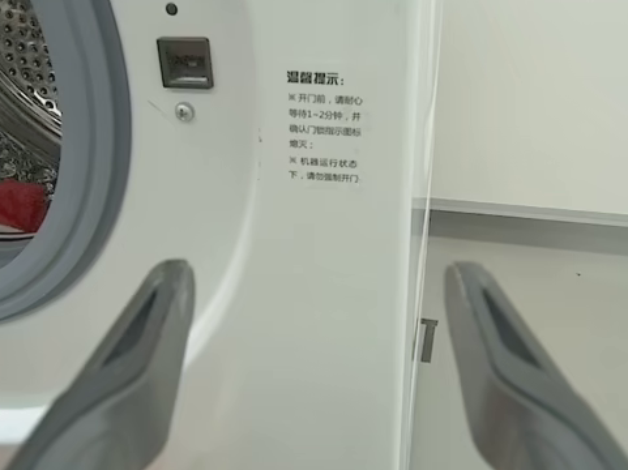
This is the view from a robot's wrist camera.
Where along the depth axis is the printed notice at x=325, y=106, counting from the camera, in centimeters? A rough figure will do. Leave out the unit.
24

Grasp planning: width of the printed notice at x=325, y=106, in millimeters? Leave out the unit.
29

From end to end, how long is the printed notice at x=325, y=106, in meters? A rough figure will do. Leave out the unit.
0.04

